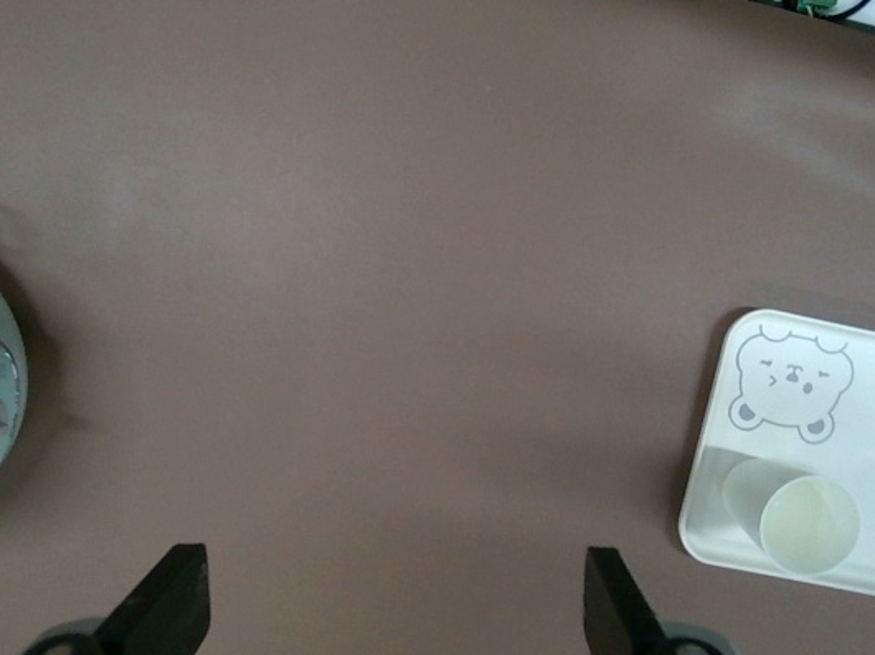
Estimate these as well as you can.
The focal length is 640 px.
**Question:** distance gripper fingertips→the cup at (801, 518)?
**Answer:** around 41.7 cm

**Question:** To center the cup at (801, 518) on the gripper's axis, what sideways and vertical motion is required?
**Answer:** right 27.8 cm, down 9.6 cm

